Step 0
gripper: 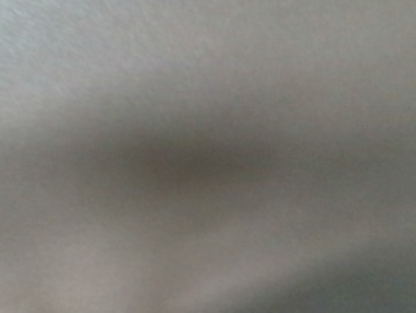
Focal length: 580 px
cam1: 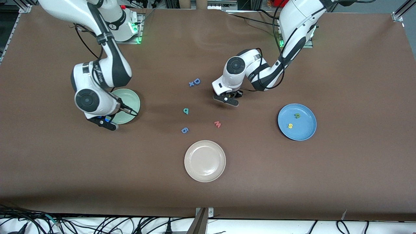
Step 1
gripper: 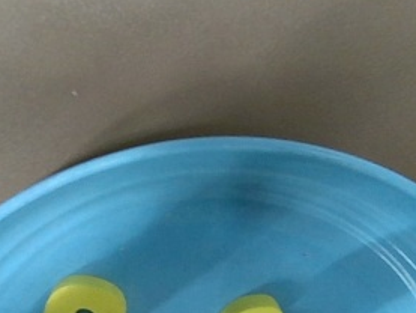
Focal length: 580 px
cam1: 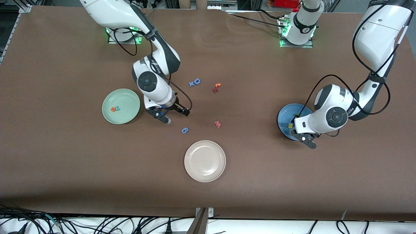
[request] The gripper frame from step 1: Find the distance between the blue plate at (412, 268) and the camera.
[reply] Approximately 16.7cm.
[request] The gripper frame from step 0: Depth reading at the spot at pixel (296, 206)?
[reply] The depth is 15.3cm.
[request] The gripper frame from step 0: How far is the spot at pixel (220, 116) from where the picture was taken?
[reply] That's 14.7cm.
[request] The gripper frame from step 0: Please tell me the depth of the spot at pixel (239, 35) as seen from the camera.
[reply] 14.5cm from the camera.
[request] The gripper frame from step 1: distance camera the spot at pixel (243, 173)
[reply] 15.2cm from the camera.
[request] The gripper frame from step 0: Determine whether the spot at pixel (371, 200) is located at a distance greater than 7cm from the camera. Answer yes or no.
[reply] yes
